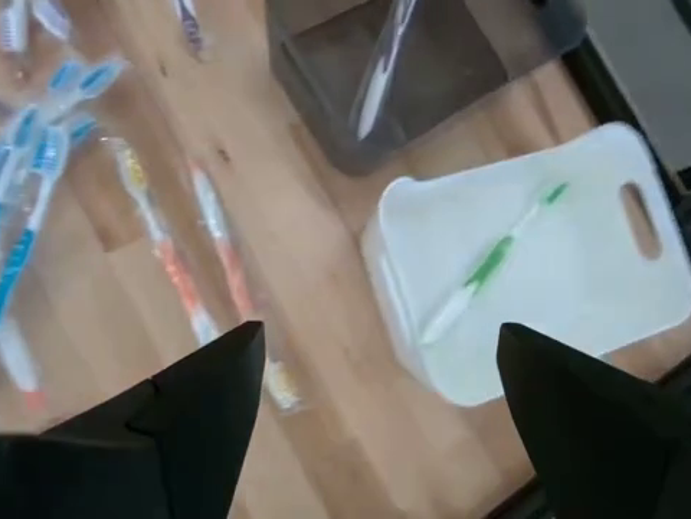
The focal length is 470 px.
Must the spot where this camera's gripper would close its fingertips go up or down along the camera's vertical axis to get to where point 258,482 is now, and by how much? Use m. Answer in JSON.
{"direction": "down", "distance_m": 0.129}

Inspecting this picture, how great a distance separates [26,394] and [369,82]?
307mm

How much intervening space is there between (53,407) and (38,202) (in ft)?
0.42

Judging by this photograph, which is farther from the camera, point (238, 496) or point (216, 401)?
point (238, 496)

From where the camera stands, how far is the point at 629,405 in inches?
2.64

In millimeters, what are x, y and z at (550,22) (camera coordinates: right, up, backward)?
(152, 176, -346)

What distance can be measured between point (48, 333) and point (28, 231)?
66mm

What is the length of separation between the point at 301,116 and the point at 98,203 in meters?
0.16

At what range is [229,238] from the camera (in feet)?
1.08

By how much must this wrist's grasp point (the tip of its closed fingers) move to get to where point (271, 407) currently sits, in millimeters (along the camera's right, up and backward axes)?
(-60, -82, -209)

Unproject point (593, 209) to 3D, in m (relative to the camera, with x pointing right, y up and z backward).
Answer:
(0.187, 0.038, -0.354)

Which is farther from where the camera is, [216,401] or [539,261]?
[539,261]

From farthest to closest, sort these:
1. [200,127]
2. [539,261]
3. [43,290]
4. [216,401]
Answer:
[539,261], [200,127], [43,290], [216,401]

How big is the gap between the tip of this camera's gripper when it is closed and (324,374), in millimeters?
229

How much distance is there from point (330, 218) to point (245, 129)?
91mm

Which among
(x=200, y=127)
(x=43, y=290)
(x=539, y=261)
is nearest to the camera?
(x=43, y=290)

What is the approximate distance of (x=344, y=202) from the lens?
35.1 centimetres

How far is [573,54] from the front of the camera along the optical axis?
1.317 feet

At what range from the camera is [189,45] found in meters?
0.34

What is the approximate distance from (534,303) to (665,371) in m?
0.13

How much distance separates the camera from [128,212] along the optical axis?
31.7 cm

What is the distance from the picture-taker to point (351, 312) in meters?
0.34

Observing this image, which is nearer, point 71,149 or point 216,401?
point 216,401

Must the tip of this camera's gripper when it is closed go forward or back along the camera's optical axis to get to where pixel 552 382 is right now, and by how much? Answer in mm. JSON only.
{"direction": "back", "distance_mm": 25}

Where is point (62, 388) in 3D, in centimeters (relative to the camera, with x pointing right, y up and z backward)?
(-18.0, -8.2, -29.2)

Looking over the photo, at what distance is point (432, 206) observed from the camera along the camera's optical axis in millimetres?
360

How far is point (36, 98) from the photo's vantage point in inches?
12.35
